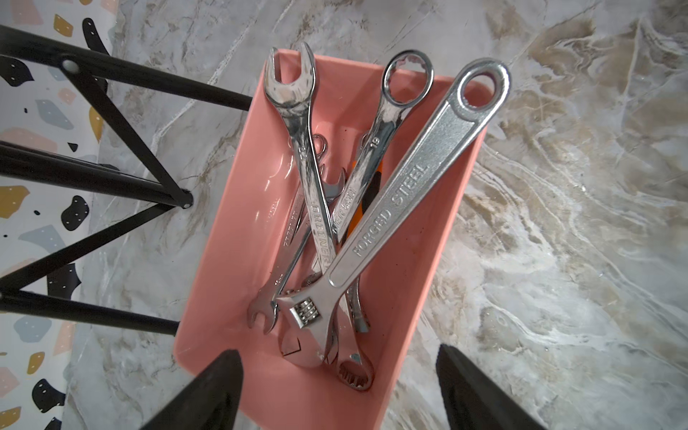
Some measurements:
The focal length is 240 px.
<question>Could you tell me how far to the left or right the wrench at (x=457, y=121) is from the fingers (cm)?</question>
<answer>6.3 to the right</answer>
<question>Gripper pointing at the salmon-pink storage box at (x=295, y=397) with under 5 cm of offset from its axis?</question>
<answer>no</answer>
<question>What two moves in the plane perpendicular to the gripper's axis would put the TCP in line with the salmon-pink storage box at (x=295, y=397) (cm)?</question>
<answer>3.2 to the left / 9.4 down</answer>
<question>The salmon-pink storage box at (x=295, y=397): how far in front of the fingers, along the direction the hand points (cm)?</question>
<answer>3.8</answer>
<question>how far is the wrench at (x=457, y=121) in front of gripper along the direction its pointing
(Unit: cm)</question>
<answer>7.6</answer>
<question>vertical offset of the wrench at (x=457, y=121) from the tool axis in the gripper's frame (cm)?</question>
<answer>7.5 up</answer>
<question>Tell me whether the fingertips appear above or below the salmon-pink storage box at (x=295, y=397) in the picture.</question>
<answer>above</answer>
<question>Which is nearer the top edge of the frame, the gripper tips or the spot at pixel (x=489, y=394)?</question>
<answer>the gripper tips</answer>
